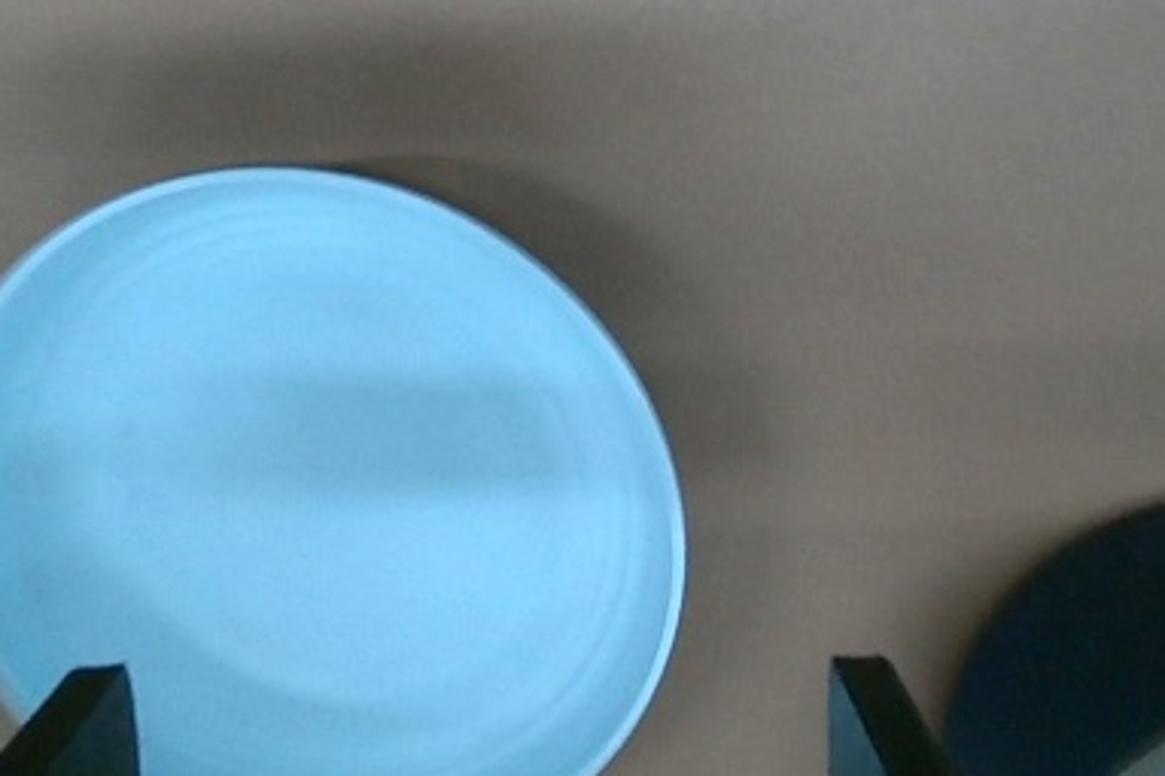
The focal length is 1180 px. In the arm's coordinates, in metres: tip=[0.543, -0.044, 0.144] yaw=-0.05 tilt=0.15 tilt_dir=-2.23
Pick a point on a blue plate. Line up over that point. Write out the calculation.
Blue plate: at (314, 512)
Where the gripper would land: (561, 353)
Error right in the image: about -0.070 m
Error up in the image: about -0.051 m
Image right, in the arm's axes = (cos(yaw), sin(yaw)) = (cos(-0.05), sin(-0.05)) = (0.999, -0.050)
Image up, in the arm's axes = (-sin(yaw), cos(yaw)) = (0.050, 0.999)
Move = error right * image right + error up * image up = -0.070 * (0.999, -0.050) + (-0.051) * (0.050, 0.999) = (-0.072, -0.047) m
Goal = tip + move = (0.543, -0.044) + (-0.072, -0.047) = (0.471, -0.091) m
Distance to move = sqrt((-0.072)^2 + (-0.047)^2) = 0.086 m
Lined up already (within 0.02 m)? 0.086 >= 0.02, so no
